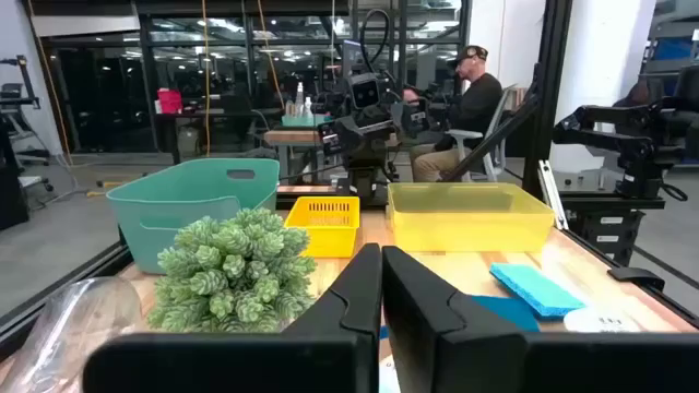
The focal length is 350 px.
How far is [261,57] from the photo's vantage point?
4428mm

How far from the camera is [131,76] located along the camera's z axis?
460.2 cm

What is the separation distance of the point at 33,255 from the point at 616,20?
17.158 feet

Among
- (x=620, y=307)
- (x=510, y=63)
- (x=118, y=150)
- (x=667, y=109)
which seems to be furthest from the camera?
(x=118, y=150)

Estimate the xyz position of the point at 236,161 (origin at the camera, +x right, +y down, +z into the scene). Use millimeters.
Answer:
(-232, -78, 711)

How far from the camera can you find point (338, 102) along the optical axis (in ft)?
2.05

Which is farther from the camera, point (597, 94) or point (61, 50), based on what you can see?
point (61, 50)

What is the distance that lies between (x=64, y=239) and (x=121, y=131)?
266.8 cm

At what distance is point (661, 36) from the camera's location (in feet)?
11.91

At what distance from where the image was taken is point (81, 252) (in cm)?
243.1

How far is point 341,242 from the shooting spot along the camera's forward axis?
0.55 m

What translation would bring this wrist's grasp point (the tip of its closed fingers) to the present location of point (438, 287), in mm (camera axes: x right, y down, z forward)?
(8, -1, -35)

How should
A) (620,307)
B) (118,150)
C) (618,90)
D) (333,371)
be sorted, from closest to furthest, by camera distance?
(333,371), (620,307), (618,90), (118,150)

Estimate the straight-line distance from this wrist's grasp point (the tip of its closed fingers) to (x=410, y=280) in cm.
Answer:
3.1

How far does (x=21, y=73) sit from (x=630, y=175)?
5.29 m

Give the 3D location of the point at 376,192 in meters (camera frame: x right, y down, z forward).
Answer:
(0.054, -0.016, 0.779)

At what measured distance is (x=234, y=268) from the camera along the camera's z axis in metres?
0.29

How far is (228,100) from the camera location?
4.28 meters

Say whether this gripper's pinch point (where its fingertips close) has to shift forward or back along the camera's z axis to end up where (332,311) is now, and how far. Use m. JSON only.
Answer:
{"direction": "back", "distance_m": 0.045}

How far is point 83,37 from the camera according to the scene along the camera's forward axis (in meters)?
4.47

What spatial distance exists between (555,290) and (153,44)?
5351 millimetres

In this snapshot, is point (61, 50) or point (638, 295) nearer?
point (638, 295)

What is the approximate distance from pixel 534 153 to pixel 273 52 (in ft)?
13.95

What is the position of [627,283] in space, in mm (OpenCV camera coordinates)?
(373, 113, 473)

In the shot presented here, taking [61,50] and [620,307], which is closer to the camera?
[620,307]

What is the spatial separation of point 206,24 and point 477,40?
10.742 feet

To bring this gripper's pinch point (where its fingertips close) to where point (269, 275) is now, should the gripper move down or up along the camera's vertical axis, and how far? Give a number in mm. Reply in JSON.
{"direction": "down", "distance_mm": 45}
